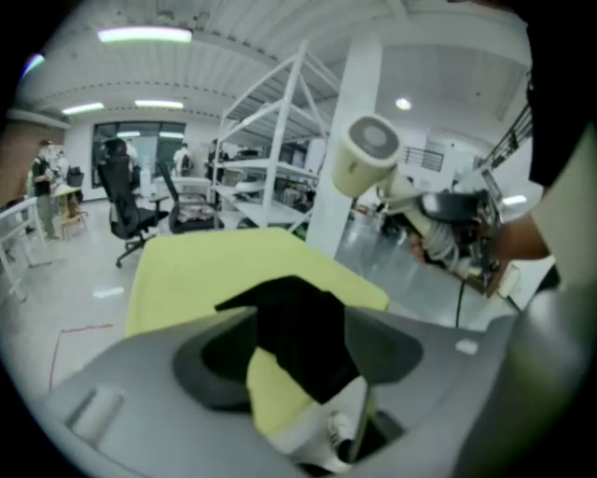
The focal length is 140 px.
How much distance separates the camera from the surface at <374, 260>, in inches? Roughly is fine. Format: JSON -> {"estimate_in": 66}
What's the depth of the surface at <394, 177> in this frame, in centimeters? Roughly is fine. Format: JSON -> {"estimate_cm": 14}
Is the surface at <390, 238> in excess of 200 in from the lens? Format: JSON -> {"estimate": false}
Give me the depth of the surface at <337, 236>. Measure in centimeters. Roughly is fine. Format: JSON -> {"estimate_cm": 128}
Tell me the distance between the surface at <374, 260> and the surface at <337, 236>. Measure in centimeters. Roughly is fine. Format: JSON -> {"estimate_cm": 79}
